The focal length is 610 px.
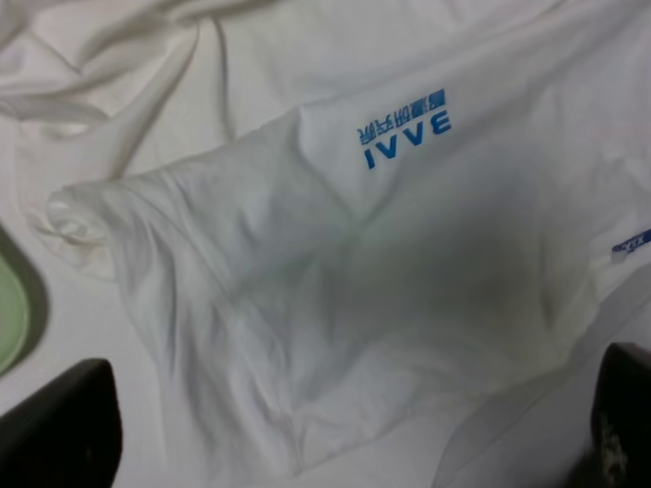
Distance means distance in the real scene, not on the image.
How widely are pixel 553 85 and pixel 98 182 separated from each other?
10.22 inches

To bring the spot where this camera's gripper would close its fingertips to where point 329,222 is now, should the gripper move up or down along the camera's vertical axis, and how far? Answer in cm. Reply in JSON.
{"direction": "up", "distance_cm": 4.4}

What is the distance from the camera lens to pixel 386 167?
1.110 ft

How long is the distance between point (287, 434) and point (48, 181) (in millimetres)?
176

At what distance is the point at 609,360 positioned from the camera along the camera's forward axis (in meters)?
0.118

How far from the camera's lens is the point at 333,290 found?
331 mm

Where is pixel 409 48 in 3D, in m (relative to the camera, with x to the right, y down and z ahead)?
(0.043, -0.109, 0.339)

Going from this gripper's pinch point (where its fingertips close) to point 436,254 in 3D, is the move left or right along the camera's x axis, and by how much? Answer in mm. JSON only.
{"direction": "right", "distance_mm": 58}

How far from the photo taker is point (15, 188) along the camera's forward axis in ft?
0.948

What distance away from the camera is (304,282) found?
12.73 inches

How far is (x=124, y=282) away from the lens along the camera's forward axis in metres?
0.281

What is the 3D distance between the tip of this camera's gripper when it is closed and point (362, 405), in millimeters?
229

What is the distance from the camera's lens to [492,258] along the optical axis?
1.212ft

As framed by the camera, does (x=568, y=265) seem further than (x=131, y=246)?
Yes

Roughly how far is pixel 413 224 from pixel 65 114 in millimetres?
187

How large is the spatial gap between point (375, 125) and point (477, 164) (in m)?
0.071

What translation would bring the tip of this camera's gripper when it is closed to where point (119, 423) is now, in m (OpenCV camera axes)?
(-0.047, 0.006, 0.003)

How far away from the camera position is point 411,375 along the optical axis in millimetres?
354

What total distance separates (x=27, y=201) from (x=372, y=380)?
198mm

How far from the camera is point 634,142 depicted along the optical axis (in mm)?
388

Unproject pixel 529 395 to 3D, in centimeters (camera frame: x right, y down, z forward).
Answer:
(12.4, 9.3, 38.9)

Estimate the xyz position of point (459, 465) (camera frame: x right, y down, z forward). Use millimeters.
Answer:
(78, 132, 377)

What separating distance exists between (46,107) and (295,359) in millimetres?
173
